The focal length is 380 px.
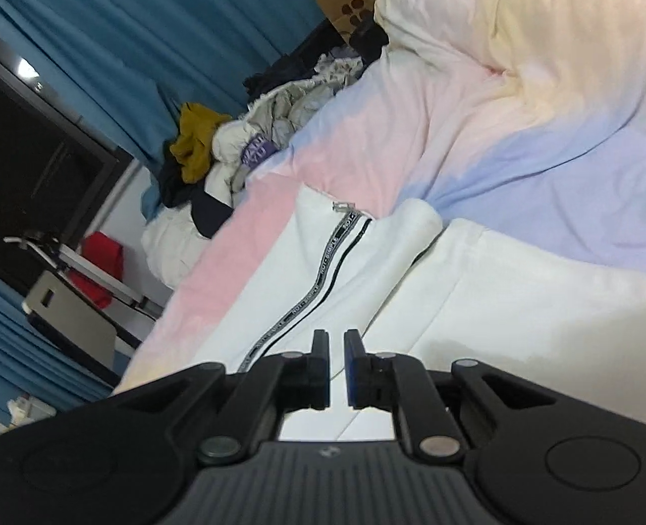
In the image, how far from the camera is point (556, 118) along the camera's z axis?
0.288 metres

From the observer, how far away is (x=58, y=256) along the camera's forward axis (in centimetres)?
121.2

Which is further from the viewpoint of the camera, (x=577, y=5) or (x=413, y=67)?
(x=413, y=67)

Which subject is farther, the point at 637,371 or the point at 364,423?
the point at 364,423

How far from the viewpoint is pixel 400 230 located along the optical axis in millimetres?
294

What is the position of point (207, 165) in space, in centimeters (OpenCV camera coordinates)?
(-37.7, -31.3, 114.9)

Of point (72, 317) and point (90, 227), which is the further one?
point (90, 227)

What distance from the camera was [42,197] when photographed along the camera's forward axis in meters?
1.468

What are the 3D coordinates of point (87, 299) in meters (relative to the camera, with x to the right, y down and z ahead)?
(-0.896, 0.146, 1.222)

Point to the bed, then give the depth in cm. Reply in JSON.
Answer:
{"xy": [551, 149], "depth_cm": 27.9}

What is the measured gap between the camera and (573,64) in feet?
0.877

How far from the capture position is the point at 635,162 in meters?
0.210

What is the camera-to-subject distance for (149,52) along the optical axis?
1.258m

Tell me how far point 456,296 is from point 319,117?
38.1 centimetres

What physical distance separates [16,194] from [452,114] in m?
1.981

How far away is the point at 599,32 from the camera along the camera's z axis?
0.725ft

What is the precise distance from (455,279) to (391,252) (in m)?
0.056

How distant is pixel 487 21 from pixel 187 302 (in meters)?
0.580
